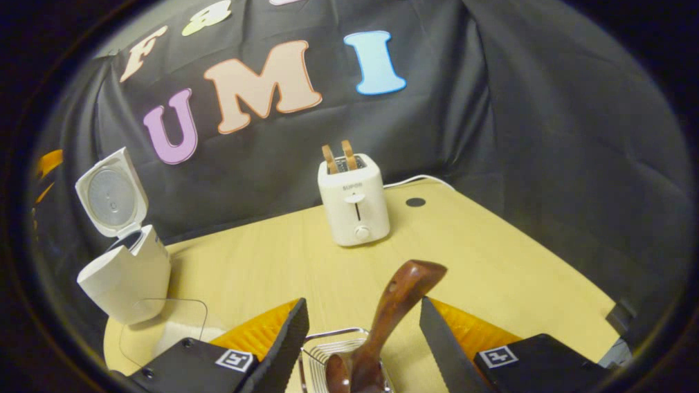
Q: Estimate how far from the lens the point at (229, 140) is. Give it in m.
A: 0.664
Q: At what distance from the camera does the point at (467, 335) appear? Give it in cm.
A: 7.9
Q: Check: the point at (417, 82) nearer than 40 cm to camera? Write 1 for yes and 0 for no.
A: 0
